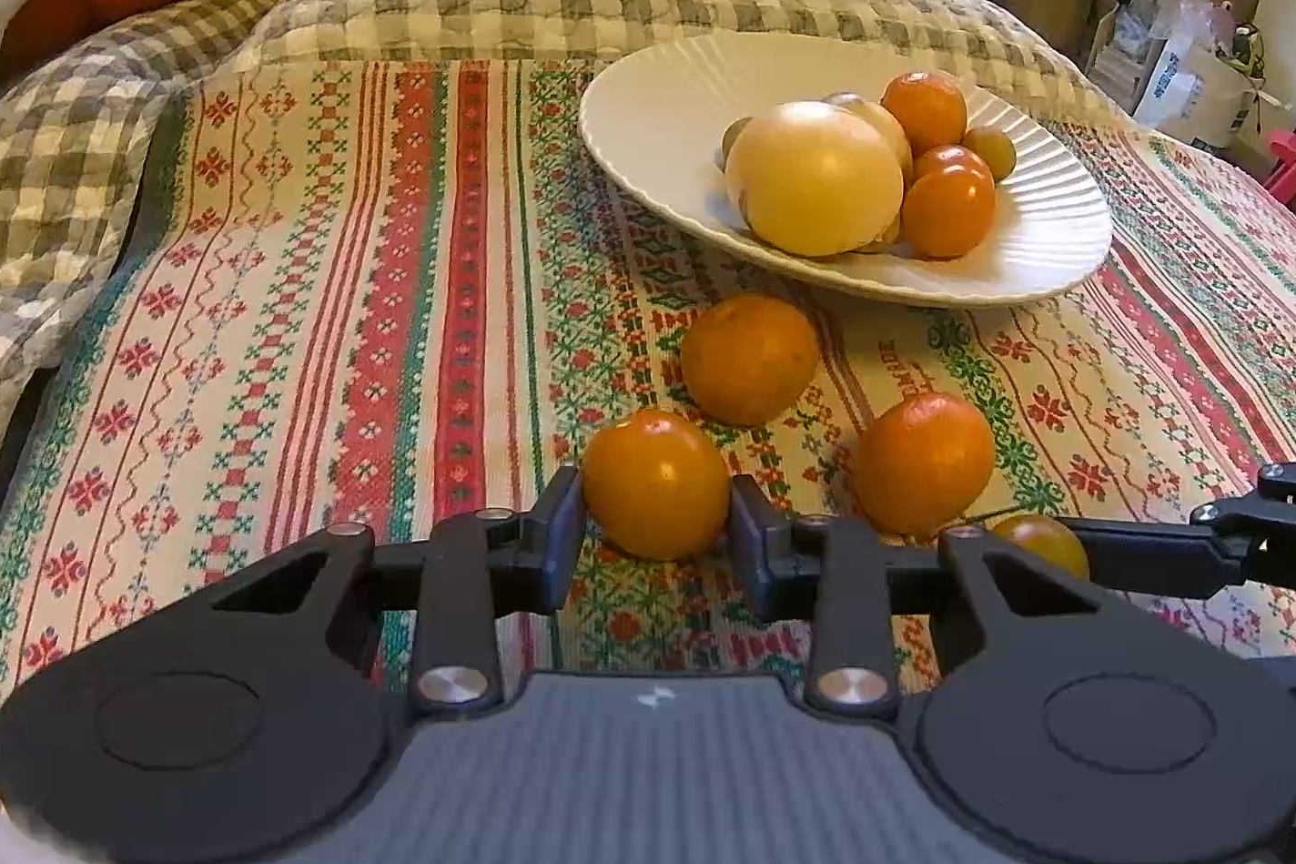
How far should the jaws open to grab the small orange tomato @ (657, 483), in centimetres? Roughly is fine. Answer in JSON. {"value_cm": 3}
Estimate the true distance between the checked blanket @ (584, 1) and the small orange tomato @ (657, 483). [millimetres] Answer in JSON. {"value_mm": 267}
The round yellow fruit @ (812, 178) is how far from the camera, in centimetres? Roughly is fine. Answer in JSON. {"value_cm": 19}
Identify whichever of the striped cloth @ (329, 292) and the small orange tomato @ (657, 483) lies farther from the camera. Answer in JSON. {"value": "striped cloth"}
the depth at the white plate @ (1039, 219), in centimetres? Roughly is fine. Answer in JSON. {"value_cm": 24}
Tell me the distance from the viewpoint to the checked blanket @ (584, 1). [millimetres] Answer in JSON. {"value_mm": 314}
